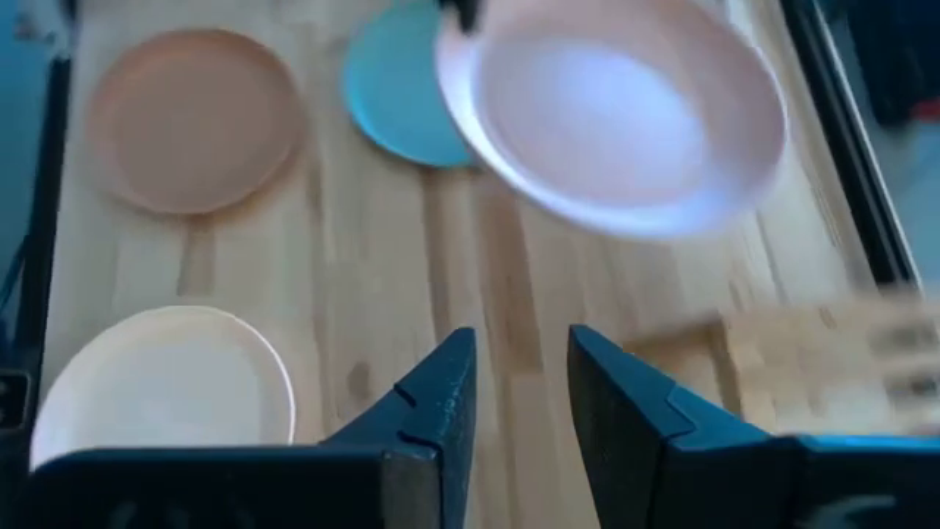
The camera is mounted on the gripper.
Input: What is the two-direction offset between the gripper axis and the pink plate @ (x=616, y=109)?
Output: 6.9 cm right and 4.4 cm up
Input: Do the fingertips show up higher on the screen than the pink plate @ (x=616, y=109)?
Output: no
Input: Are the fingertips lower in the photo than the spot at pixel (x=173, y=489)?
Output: no
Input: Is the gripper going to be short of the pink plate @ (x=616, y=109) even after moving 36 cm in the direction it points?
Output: no
